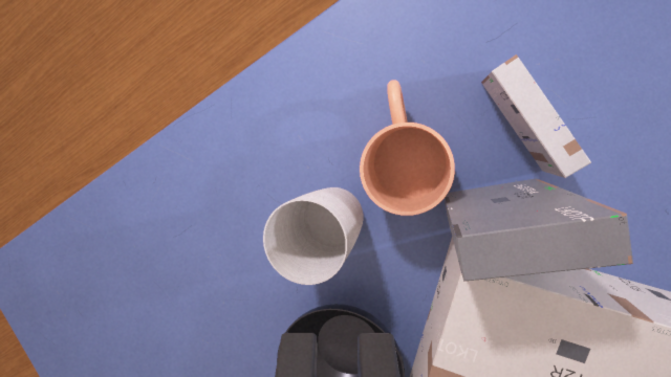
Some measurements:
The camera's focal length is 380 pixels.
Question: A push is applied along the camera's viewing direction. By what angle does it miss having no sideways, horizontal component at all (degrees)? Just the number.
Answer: 15

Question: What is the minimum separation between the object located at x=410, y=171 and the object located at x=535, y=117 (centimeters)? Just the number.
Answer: 5

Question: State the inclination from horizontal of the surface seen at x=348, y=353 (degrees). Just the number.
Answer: 0

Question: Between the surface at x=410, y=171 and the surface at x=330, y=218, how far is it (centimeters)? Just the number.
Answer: 9

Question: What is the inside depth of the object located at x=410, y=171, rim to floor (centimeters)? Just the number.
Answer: 6

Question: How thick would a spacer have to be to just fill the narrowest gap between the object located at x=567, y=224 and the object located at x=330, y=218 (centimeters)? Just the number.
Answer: 7

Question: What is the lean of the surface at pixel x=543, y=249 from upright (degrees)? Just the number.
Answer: 90

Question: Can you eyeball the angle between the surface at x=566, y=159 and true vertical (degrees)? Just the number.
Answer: 90

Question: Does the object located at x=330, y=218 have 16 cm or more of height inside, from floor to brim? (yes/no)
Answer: No

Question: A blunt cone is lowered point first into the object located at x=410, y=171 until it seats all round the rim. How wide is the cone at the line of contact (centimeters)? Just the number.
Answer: 6

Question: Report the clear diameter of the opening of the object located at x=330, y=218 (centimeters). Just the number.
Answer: 6

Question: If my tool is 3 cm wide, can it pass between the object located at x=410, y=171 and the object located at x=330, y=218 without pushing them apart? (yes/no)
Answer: No

